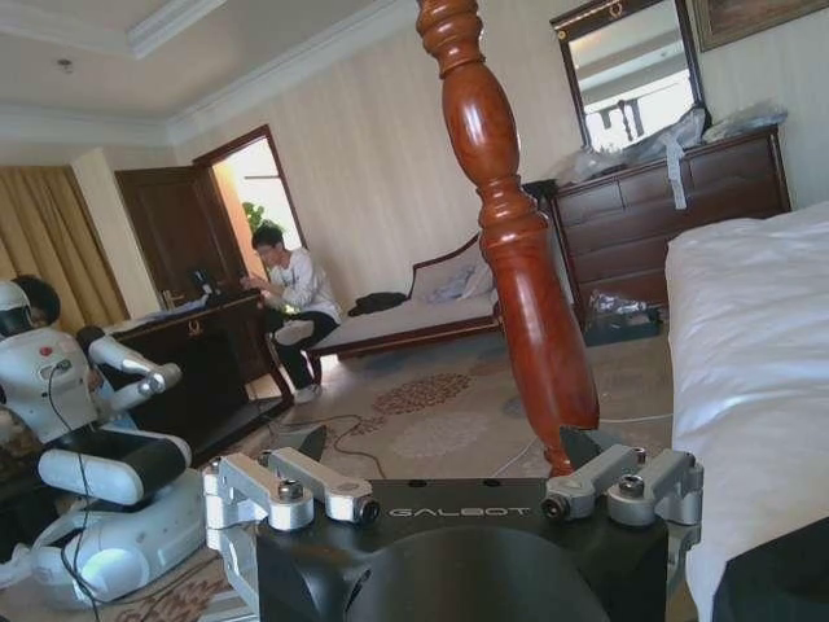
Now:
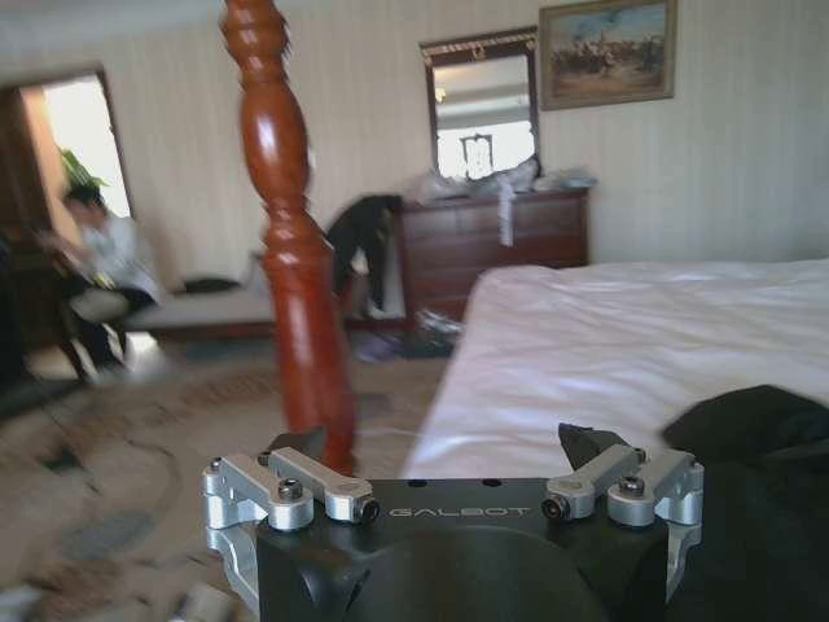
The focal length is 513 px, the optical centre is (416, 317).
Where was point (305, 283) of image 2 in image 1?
[527, 258]
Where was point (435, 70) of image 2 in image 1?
[571, 43]
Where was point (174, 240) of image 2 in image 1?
[343, 265]
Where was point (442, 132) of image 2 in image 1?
[585, 107]
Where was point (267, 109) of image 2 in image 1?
[470, 92]
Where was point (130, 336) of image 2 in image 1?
[319, 356]
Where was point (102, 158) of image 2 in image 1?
[275, 203]
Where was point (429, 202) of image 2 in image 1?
[585, 180]
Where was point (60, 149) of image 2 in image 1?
[242, 204]
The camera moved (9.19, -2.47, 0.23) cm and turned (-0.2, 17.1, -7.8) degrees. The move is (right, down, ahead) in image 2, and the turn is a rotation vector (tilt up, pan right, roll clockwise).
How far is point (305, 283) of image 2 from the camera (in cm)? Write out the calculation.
Match in image 1: (527, 258)
Lens distortion: small
Without the rotation = (527, 258) rotated by (0.2, -17.1, 7.8) degrees = (380, 262)
Disparity in x = 380 - 305 = 75 px
Pixels from centre = 380 - 416 = -36 px
Depth = (focal length × move right - pixels from centre × move ahead) / disparity = (513 × 9.19 - (-36) × 0.23) / 75 = (4714.47 - (-8.28)) / 75 = 4722.75 / 75 = 63.0 cm
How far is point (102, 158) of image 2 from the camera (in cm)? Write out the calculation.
Match in image 1: (275, 203)
Lens distortion: small
Without the rotation = (275, 203) rotated by (0.2, -17.1, 7.8) degrees = (111, 153)
Disparity in x = 111 - 102 = 9 px, too small to triangulate
Depth by eye ≈ 398.0 cm
